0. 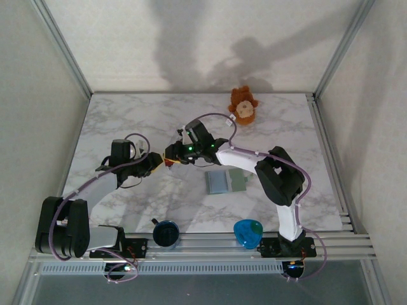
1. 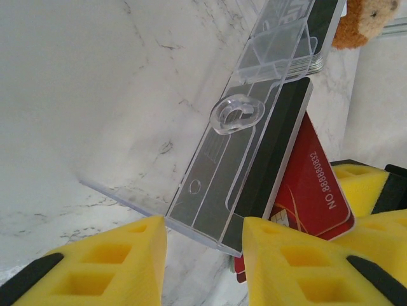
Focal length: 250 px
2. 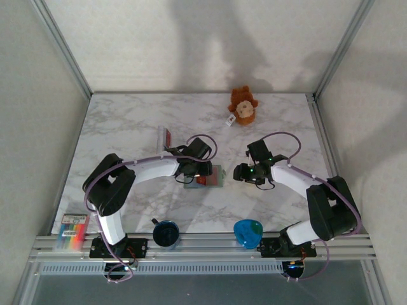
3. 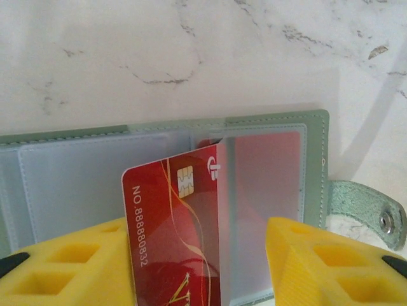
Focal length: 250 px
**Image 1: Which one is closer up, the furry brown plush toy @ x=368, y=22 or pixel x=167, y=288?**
Pixel x=167, y=288.

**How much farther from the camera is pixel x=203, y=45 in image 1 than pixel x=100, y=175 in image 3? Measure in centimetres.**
9.5 cm.

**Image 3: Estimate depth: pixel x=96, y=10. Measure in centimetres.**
About 9.5 cm.

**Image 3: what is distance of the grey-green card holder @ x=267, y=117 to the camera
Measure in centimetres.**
About 12.5 cm.

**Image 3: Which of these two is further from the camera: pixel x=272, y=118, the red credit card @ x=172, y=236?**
Pixel x=272, y=118.

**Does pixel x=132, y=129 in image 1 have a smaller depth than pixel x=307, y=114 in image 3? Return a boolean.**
False

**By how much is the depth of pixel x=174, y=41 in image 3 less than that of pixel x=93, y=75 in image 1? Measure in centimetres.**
3.1 cm.

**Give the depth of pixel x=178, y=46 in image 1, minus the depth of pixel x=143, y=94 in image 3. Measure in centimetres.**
7.5 cm.

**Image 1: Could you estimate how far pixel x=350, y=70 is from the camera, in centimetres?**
About 62.7 cm.

